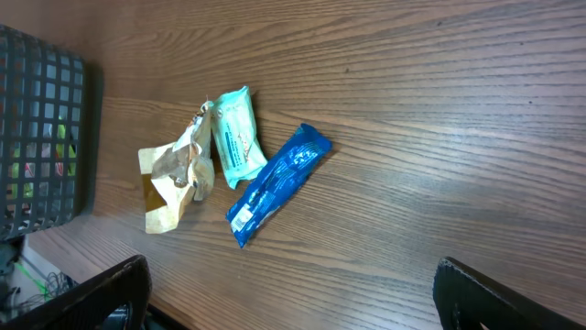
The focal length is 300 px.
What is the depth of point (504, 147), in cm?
27.7
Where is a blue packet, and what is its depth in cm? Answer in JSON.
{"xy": [284, 174], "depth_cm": 35.4}
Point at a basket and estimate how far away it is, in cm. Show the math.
Location: (49, 82)
Endpoints: (50, 44), (50, 226)
Size in the image = 226 - 44 = 182 px
Physical size ≈ 34.5 cm
Depth = focal length · physical size / size in the image = 300 · 34.5 / 182 = 56.9 cm
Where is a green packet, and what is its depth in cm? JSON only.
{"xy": [243, 159], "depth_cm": 40.2}
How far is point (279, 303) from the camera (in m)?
0.401
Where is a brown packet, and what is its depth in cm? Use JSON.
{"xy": [176, 164], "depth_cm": 40.8}
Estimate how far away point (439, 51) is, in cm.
30.6
